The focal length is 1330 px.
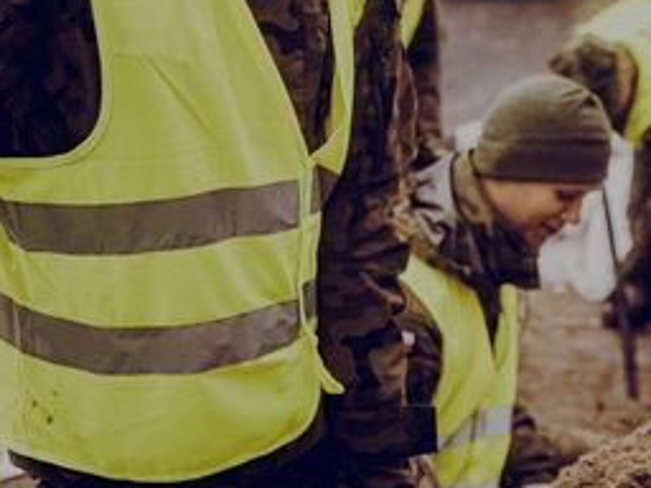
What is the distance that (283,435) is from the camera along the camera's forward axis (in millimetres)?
2164

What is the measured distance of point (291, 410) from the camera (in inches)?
84.6

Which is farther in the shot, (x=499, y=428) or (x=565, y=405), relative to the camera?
(x=565, y=405)

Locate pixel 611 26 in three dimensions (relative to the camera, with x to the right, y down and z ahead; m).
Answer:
(1.10, -0.83, 5.00)

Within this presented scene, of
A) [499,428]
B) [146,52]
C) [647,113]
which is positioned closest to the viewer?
[146,52]

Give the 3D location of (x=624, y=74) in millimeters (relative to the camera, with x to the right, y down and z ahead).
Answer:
(1099, -620, 4794)

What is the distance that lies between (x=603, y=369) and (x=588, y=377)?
4.8 inches

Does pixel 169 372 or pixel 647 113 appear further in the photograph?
pixel 647 113

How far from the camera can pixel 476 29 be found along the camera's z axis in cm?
1138

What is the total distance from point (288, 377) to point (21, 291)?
42 centimetres

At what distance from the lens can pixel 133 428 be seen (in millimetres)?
2044

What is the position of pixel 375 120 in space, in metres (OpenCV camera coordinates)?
(0.09, -0.22, 2.34)

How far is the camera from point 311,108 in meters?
2.17

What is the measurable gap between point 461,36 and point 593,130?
26.1ft

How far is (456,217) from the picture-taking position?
9.86 ft

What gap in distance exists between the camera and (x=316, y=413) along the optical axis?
7.43ft

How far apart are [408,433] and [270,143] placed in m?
0.70

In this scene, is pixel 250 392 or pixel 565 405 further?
pixel 565 405

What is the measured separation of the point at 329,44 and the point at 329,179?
238mm

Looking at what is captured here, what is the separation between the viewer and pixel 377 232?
240 centimetres

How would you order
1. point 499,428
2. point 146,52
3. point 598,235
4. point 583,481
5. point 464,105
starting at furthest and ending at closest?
point 464,105, point 598,235, point 499,428, point 583,481, point 146,52

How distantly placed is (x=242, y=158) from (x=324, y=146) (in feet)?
0.79

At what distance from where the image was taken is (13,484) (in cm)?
239
